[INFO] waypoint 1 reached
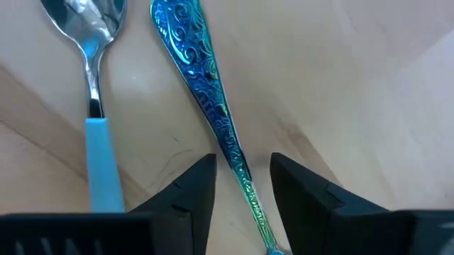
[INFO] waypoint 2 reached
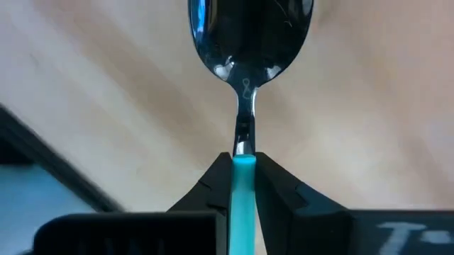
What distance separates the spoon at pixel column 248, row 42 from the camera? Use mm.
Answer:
92 mm
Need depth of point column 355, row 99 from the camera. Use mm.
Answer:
122 mm
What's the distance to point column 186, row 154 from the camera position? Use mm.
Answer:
143 mm
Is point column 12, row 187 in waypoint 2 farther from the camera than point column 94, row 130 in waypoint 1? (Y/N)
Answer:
Y
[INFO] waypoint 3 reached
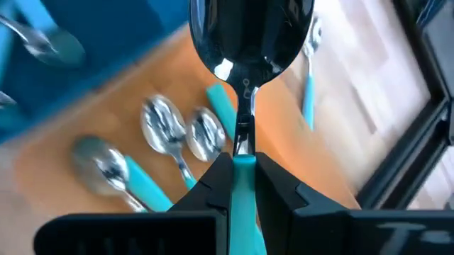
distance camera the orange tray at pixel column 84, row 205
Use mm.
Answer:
204 mm
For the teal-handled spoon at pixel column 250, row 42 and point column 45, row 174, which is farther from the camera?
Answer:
Point column 45, row 174
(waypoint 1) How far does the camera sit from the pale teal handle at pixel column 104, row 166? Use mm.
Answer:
92 mm
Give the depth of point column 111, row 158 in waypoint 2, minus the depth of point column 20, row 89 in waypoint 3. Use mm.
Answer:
-35 mm
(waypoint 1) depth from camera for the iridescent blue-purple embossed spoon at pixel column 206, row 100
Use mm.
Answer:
90 mm
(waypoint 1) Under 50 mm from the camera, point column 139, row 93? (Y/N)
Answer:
N
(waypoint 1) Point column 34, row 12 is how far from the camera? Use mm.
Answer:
75 mm
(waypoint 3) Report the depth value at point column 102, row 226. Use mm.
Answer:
34 mm
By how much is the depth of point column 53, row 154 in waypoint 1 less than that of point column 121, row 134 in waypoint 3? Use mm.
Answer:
124 mm
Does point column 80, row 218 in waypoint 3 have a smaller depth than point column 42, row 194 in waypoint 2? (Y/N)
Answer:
Y
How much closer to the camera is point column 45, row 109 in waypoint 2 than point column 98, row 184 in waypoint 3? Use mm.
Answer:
62 mm
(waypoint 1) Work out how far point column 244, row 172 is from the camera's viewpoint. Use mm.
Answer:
104 mm
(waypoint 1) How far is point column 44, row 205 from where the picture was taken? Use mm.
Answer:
96 mm
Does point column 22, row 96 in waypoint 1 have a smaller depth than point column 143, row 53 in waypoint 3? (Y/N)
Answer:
Y
